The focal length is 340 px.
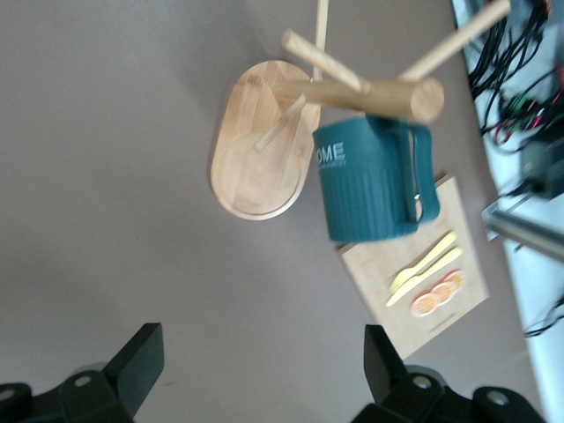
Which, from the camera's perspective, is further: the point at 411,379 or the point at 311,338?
the point at 311,338

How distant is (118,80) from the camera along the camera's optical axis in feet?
1.298

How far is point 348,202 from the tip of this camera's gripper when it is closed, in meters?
0.141

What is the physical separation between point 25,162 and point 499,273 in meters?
0.880

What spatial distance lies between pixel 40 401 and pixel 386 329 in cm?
65.4

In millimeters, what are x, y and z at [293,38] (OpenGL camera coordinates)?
(5, 99, -190)

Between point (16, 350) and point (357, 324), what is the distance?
1.800ft

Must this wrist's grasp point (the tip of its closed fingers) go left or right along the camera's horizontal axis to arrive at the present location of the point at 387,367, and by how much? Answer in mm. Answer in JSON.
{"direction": "right", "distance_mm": 45}

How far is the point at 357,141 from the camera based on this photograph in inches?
10.19

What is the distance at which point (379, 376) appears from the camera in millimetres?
124

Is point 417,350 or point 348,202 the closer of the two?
point 348,202

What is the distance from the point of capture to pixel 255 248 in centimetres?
53.3

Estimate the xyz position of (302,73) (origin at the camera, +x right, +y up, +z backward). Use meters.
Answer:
(0.024, 0.188, -0.452)

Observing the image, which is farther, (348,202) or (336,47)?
(336,47)

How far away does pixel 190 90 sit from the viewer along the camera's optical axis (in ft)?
1.392

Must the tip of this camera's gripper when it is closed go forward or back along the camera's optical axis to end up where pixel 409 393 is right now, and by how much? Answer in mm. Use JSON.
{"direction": "back", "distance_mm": 65}

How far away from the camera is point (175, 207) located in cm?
47.0

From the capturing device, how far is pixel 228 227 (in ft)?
1.661

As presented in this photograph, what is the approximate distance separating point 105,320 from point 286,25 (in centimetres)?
47.9

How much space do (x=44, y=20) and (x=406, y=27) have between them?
17.86 inches

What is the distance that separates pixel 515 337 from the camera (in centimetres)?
86.9

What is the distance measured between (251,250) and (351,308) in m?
0.242

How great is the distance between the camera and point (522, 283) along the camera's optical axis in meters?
0.806

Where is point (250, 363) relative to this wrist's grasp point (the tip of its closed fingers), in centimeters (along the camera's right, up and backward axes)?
(-5.1, -20.4, -44.7)

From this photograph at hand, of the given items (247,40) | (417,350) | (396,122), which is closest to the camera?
(396,122)

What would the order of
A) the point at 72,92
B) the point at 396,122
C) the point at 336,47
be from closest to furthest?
the point at 396,122 < the point at 72,92 < the point at 336,47

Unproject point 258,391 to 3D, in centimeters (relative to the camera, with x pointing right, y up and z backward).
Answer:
(-5.0, -33.4, -64.2)
